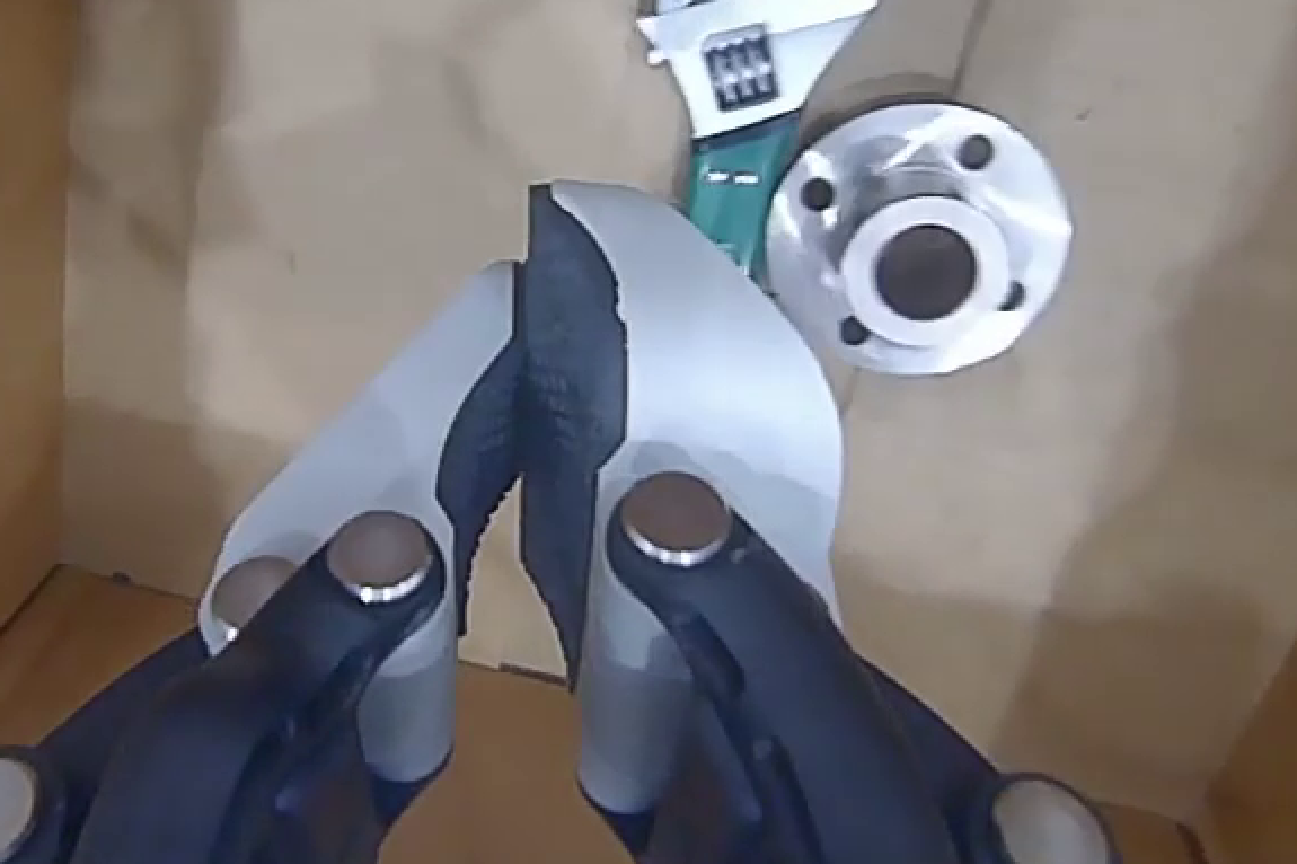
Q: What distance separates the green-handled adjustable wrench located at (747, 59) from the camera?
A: 20.0 centimeters from the camera.
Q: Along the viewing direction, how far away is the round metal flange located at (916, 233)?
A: 20.1 centimeters.
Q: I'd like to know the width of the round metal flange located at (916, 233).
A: I'd say 5.7 centimeters.
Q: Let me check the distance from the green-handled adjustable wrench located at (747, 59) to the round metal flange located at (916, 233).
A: Straight line: 4.5 centimeters.
